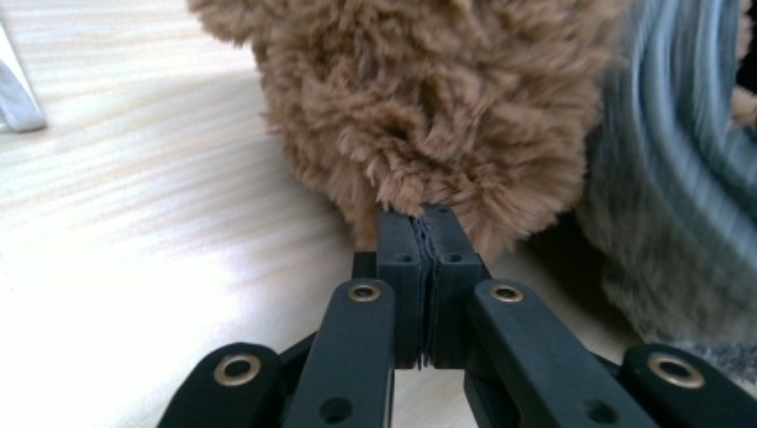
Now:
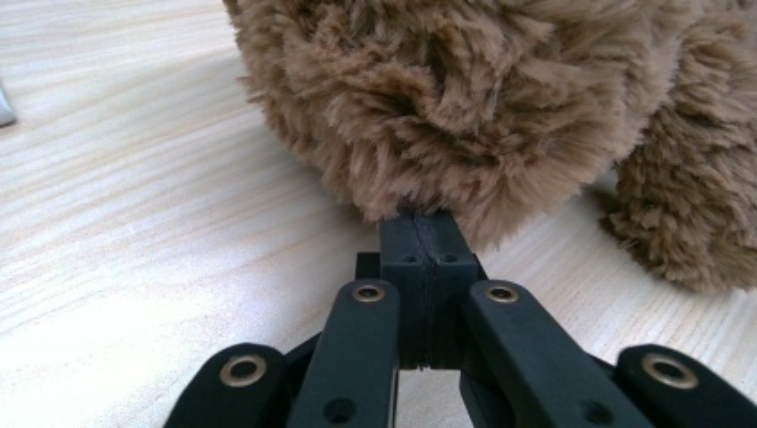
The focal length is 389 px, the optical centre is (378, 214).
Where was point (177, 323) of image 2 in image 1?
[197, 328]
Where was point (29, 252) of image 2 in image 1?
[61, 253]
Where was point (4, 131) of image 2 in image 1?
[35, 135]
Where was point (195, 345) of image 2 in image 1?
[213, 348]
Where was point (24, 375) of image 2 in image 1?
[58, 366]
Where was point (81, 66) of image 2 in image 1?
[107, 77]
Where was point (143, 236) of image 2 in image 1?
[166, 245]
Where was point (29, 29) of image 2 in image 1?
[58, 37]
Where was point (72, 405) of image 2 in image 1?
[102, 396]
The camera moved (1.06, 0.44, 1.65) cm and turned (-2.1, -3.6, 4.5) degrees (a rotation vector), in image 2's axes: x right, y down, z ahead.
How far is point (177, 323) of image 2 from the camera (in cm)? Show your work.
In image 1: (197, 328)
Lens distortion: small
With the camera's turn undone = (197, 328) rotated by (2.1, 3.6, -4.5) degrees = (236, 322)
Disparity in x = 236 - 177 = 59 px
Pixels from centre = 236 - 378 = -142 px
Depth = (focal length × move right - pixels from centre × move ahead) / disparity = (389 × 1.06 - (-142) × 1.65) / 59 = (412.34 - (-234.3)) / 59 = 646.64 / 59 = 11.0 cm
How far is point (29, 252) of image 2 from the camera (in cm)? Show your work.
In image 1: (61, 253)
Lens distortion: small
With the camera's turn undone = (61, 253) rotated by (2.1, 3.6, -4.5) degrees = (104, 260)
Disparity in x = 104 - 29 = 75 px
Pixels from centre = 104 - 378 = -274 px
Depth = (focal length × move right - pixels from centre × move ahead) / disparity = (389 × 1.06 - (-274) × 1.65) / 75 = (412.34 - (-452.1)) / 75 = 864.44 / 75 = 11.5 cm
